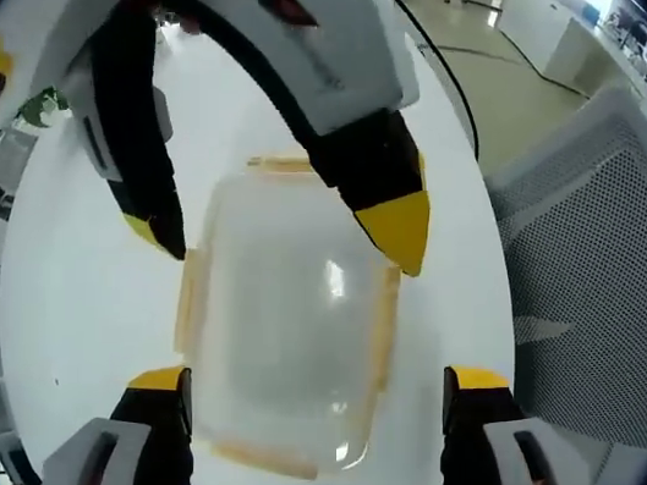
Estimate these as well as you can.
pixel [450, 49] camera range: 137 centimeters.
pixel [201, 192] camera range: 24 centimeters.
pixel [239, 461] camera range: 16 centimeters.
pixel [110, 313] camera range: 21 centimeters.
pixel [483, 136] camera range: 112 centimeters.
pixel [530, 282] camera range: 19 centimeters.
